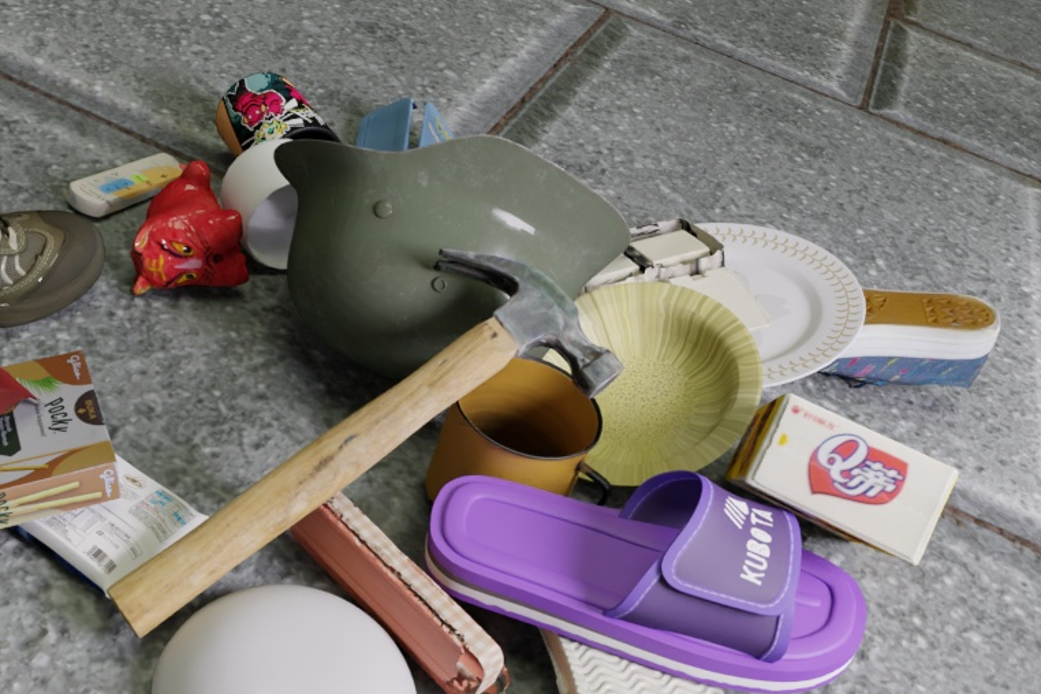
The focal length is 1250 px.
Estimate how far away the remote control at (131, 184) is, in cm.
106.7
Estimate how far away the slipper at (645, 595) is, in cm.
73.6
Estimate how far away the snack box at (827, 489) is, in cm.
83.6
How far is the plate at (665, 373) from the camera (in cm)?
94.9
